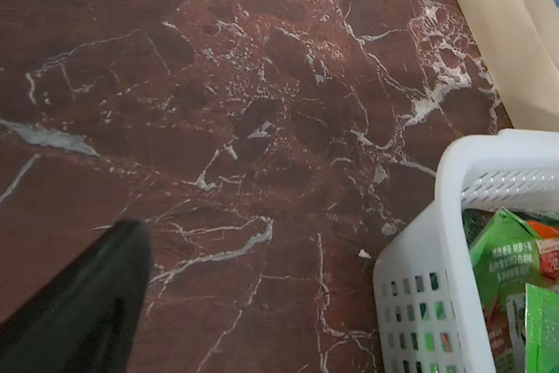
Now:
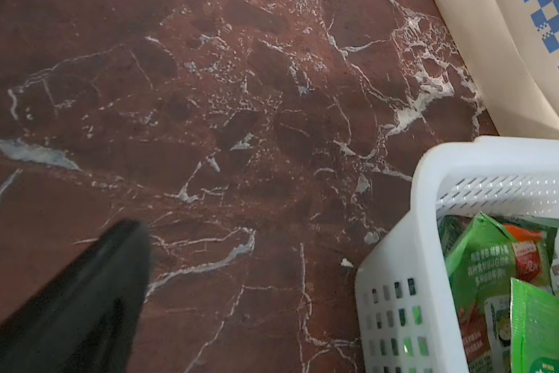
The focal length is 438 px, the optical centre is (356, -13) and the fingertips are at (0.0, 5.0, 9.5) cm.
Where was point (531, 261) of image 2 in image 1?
[557, 259]
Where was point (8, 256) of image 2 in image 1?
[27, 241]
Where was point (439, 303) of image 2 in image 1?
[465, 299]
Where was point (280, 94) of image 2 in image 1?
[297, 82]
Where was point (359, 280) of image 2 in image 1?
[377, 271]
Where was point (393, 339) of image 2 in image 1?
[413, 333]
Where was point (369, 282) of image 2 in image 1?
[387, 274]
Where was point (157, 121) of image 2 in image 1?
[174, 108]
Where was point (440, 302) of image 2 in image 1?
[465, 298]
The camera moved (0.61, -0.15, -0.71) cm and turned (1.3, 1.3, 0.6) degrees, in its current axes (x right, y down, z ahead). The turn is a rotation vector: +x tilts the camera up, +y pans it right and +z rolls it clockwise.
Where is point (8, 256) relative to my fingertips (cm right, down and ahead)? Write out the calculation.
Match in image 1: (27, 241)
Lens distortion: small
With the camera's turn undone = (27, 241) rotated by (-1.3, -1.3, -0.6) degrees = (9, 263)
Parallax in y = 263 − 256 = 7 px, too small to triangulate
Depth by eye ≈ 18.1 cm
Right of the camera ≈ -14.4 cm
Down from the camera ≈ 10.4 cm
From the fingertips = (right, down, depth) − fingertips = (-14.4, 10.4, 18.1) − (0.0, 5.0, 9.5) = (-14.4, 5.4, 8.6) cm
If I closed now, would that point be between the fingertips? no
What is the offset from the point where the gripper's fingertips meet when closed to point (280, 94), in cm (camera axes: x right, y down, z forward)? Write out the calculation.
Match in image 1: (297, 82)
Lens distortion: small
With the camera's turn undone = (297, 82) rotated by (-1.3, -1.3, -0.6) degrees = (288, 93)
Parallax in x = 288 − 280 = 8 px, too small to triangulate
Depth by eye ≈ 30.4 cm
Right of the camera ≈ -5.3 cm
Down from the camera ≈ 7.0 cm
From the fingertips = (right, down, depth) − fingertips = (-5.3, 7.0, 30.4) − (0.0, 5.0, 9.5) = (-5.3, 2.0, 20.9) cm
If I closed now, would that point be between the fingertips? no
